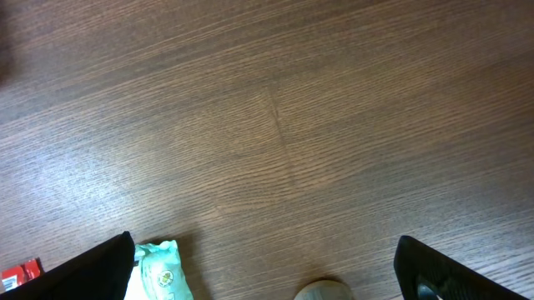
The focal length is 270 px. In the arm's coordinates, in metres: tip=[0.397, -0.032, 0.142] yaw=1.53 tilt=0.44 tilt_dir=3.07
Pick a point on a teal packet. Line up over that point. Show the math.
Teal packet: at (165, 287)
Where the gripper would land: (262, 190)
Gap right in the image ≈ -0.078 m
Gap up in the image ≈ -0.073 m
Image right, in the arm's axes = (cos(yaw), sin(yaw)) = (cos(1.53), sin(1.53)) = (0.041, 0.999)
Image up, in the arm's axes = (-sin(yaw), cos(yaw)) = (-0.999, 0.041)
Move = gap right × image right + gap up × image up = -0.078 × (0.041, 0.999) + (-0.073) × (-0.999, 0.041) = (0.070, -0.081) m
New position = tip + move = (0.397, -0.032) + (0.070, -0.081) = (0.467, -0.113) m
Distance to move = √(0.070² + (-0.081)²) = 0.107 m
Lined up before the move (within 0.02 m)? 0.107 ≥ 0.02, so no
